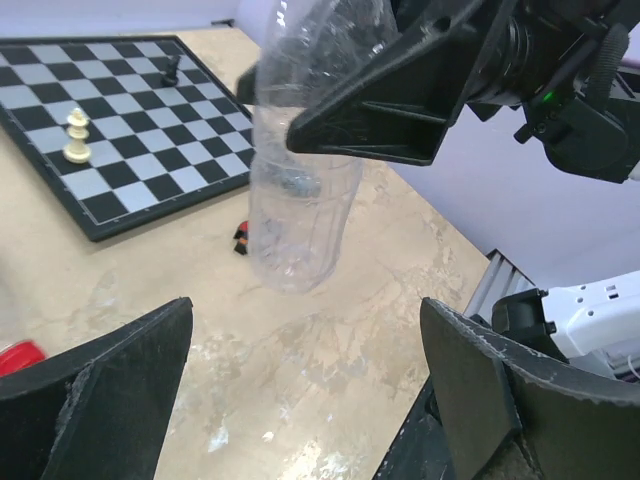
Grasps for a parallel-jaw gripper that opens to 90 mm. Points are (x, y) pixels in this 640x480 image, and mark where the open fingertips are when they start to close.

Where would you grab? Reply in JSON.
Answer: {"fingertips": [[53, 142], [101, 127]]}

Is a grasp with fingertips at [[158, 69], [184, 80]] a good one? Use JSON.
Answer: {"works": true}

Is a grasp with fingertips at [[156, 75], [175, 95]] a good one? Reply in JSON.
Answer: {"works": false, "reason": "misses"}

